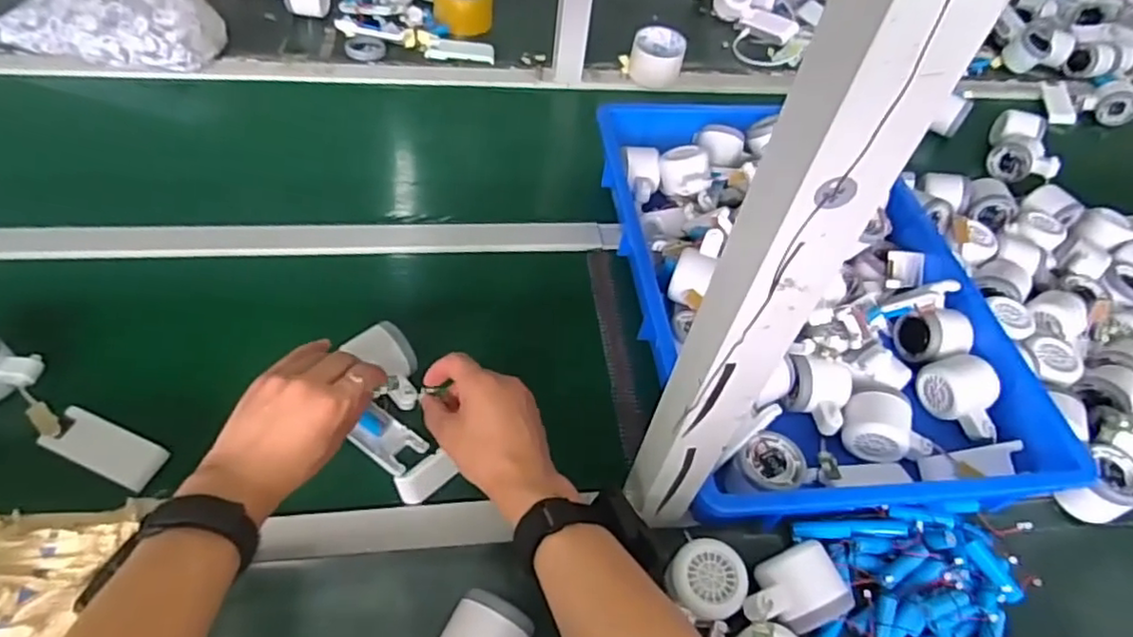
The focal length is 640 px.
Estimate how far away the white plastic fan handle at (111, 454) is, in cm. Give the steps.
Opposite edges: (64, 412), (165, 463)
Physical size ~ 9.7 cm
Size in pixels = sqrt((165 - 64)**2 + (463 - 412)**2) = 113 px
Depth = focal length * physical size / size in pixels = 640 * 9.7 / 113 = 54.9 cm
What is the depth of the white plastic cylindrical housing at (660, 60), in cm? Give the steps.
Opposite edges: (657, 25), (657, 88)
Physical size ~ 9.9 cm
Size in pixels = 88 - 25 = 63 px
Depth = focal length * physical size / size in pixels = 640 * 9.9 / 63 = 100.6 cm
